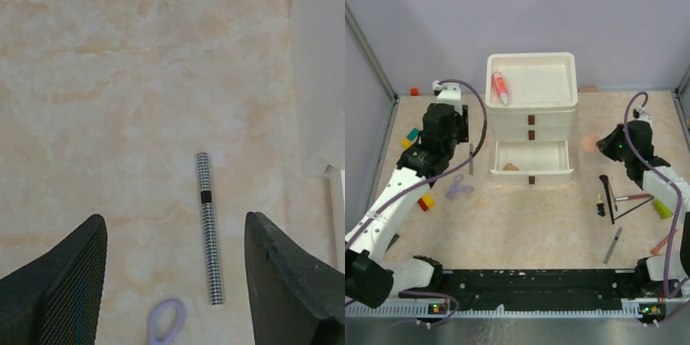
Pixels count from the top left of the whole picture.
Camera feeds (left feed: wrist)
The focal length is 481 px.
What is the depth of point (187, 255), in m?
0.41
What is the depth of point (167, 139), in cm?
44.1
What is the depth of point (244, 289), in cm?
39.2
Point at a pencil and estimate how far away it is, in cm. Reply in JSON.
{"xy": [208, 226], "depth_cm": 40.9}
